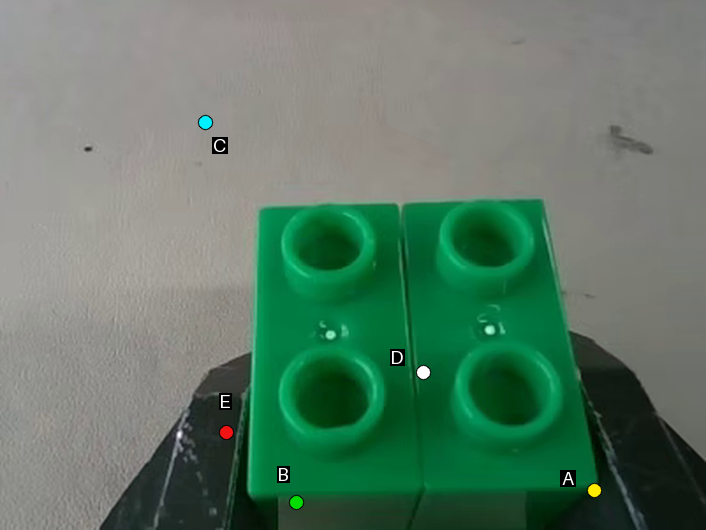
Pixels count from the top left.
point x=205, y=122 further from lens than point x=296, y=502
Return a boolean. true
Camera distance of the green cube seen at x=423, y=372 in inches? 2.8
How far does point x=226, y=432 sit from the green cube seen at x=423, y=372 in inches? 0.9
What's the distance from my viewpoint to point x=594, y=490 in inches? 2.7
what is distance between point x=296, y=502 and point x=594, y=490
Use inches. 1.2
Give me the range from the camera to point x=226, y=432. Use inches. 2.9
